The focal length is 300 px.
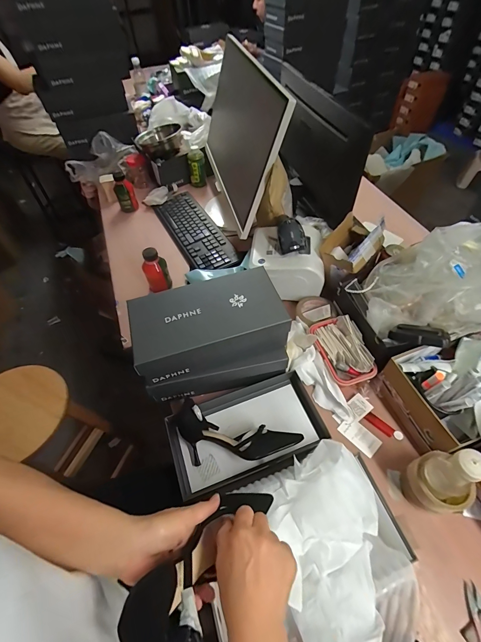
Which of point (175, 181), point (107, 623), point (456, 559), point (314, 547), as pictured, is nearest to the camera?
point (107, 623)

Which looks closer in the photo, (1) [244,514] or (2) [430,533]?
(1) [244,514]

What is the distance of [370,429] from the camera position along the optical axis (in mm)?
620

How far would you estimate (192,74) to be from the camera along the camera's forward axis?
4.079 ft

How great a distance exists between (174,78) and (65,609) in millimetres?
1776

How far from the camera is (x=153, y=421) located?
1.503 metres

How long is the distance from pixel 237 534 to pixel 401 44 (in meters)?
2.171

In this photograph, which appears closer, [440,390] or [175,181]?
[440,390]

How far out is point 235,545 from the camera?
0.320 meters

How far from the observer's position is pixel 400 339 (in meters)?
0.619

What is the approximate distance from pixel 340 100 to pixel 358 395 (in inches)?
66.92

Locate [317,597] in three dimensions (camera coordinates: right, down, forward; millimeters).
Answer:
(101, 364, 394)

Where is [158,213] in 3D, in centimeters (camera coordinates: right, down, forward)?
(-29.1, -38.2, 106.4)

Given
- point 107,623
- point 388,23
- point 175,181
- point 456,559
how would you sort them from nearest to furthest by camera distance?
point 107,623 → point 456,559 → point 175,181 → point 388,23

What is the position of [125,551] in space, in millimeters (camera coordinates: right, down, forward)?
(-118, 234, 305)

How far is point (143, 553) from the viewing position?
312 mm

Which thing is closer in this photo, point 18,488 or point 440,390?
point 18,488

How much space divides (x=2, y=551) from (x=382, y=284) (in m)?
0.733

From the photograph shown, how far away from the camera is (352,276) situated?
0.744 meters

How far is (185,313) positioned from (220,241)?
445mm

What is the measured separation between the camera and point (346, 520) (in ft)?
1.424

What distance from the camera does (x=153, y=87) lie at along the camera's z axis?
1776 millimetres

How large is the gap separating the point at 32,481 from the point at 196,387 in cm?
35.5
